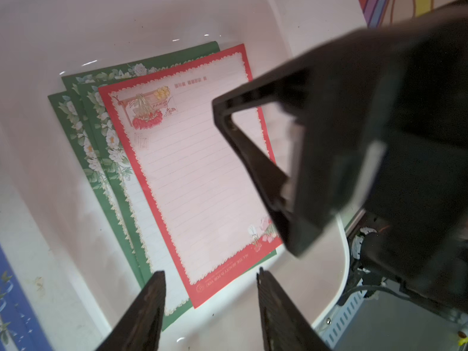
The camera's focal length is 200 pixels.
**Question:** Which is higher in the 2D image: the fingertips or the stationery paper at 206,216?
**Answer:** The stationery paper at 206,216.

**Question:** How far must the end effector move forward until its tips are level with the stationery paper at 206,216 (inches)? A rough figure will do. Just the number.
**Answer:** 5

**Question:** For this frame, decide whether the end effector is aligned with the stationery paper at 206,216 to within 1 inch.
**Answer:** No.

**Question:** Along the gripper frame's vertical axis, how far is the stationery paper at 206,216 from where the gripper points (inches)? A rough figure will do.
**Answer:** 3 down

